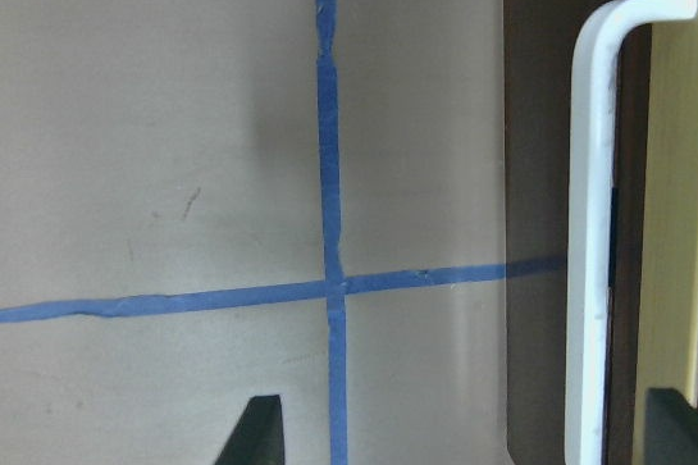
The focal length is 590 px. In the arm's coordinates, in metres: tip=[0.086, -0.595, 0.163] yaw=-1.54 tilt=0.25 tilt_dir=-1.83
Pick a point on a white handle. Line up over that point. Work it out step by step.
White handle: at (605, 30)
Going straight down, the gripper lands at: (363, 242)
Error right in the image ≈ 0.046 m
Error up in the image ≈ 0.099 m
Image right, in the arm's axes = (cos(yaw), sin(yaw)) = (cos(-1.54), sin(-1.54)) = (0.031, -1.000)
Image up, in the arm's axes = (-sin(yaw), cos(yaw)) = (1.000, 0.031)
Move = error right × image right + error up × image up = 0.046 × (0.031, -1.000) + 0.099 × (1.000, 0.031) = (0.100, -0.043) m
New position = tip + move = (0.086, -0.595) + (0.100, -0.043) = (0.186, -0.638) m
Length of the move = √(0.100² + (-0.043)²) = 0.109 m
Lined up before the move (within 0.02 m)? 0.109 ≥ 0.02, so no
